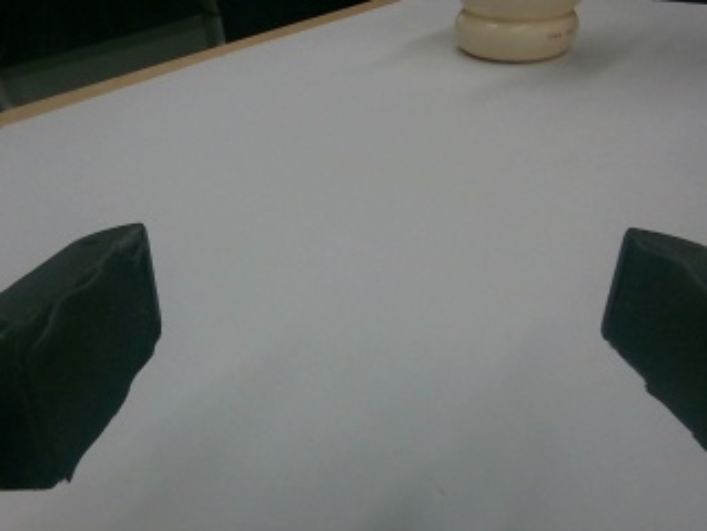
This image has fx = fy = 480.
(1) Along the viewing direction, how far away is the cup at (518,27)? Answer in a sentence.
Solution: Its depth is about 38.6 centimeters.
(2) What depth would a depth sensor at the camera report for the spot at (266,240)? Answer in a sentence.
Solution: The spot at (266,240) sits about 23.3 centimeters away.
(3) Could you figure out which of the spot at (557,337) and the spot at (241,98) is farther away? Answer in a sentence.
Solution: The spot at (241,98) lies farther out.
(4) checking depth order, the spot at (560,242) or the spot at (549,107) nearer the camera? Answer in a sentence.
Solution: The spot at (560,242) is closer.
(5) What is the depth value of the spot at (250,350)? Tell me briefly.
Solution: 18.0 centimeters from the camera.
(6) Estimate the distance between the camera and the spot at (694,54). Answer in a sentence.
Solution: The camera is 40.9 centimeters from the spot at (694,54).
